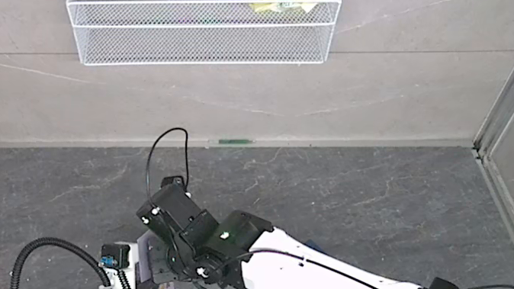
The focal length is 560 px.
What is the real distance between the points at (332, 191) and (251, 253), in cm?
60.4
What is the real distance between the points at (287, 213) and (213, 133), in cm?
26.0
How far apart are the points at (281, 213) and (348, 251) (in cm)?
14.8
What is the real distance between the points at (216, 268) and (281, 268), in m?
0.074
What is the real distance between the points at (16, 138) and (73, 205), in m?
0.255
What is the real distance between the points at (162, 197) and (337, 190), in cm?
59.5
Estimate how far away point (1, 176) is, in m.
1.184
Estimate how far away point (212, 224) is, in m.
0.680
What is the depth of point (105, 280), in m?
0.718
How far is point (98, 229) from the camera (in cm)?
109.4
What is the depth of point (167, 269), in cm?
78.0
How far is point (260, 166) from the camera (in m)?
1.202
